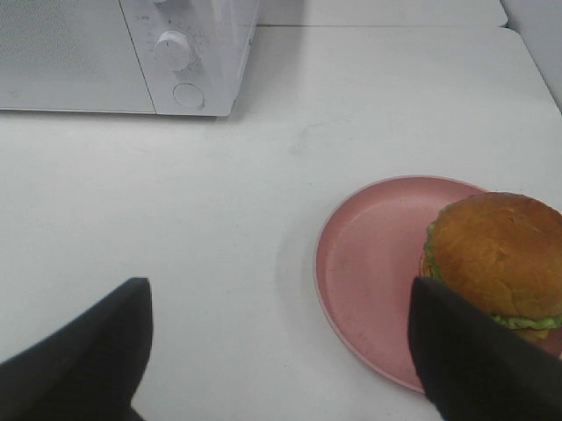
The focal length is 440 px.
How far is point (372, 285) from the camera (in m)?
0.39
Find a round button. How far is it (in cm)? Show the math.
Position in the image: (188, 96)
Edges: (173, 94), (203, 97)
Apparent size = √((203 - 173)² + (97 - 94)²) = 30 px
True size ≈ 3.6 cm
Distance from the camera = focal length × true size / apparent size = 440 × 3.6 / 30 = 52.8 cm
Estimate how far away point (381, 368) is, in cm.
33.7
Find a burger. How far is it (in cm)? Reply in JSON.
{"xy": [493, 247], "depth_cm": 30.5}
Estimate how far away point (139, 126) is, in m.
0.55
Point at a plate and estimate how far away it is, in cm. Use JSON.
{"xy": [371, 240], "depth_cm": 41.3}
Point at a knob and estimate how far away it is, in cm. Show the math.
Position in the image: (174, 50)
Edges: (164, 61), (187, 38)
Apparent size = √((187 - 164)² + (61 - 38)²) = 33 px
True size ≈ 3.4 cm
Distance from the camera = focal length × true size / apparent size = 440 × 3.4 / 33 = 45.3 cm
